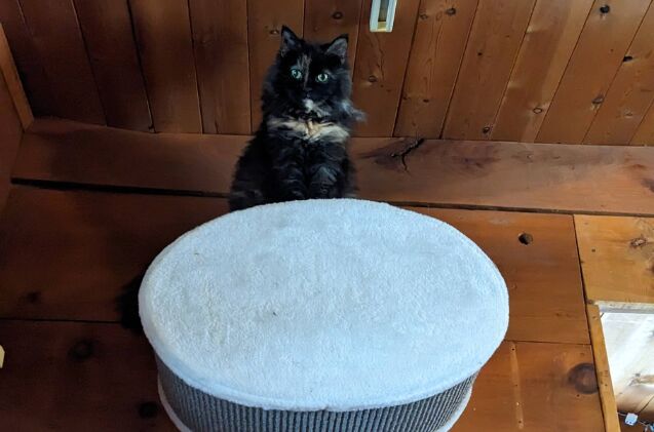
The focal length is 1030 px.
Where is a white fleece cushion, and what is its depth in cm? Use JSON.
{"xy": [324, 307], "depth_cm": 154.6}
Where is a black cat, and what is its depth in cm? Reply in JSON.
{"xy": [301, 127], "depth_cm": 175.1}
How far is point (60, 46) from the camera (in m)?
1.856
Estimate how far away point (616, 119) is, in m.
2.041
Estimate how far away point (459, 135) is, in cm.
208.0
